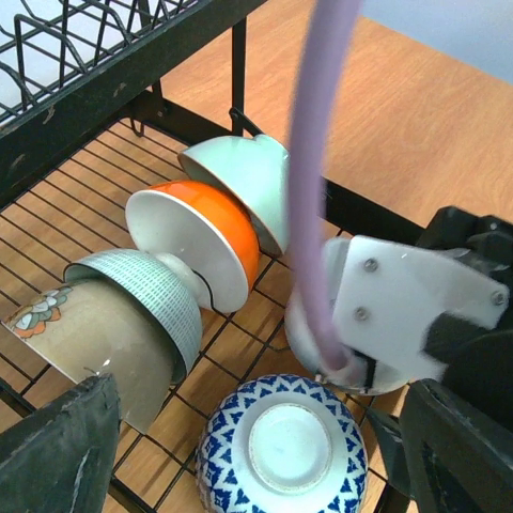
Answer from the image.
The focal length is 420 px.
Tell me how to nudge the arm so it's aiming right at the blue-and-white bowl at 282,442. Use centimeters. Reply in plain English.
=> You'd go 1.3 cm to the right and 13.4 cm down.
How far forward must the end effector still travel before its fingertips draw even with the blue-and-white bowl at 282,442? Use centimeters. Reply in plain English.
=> The blue-and-white bowl at 282,442: 10.0 cm.
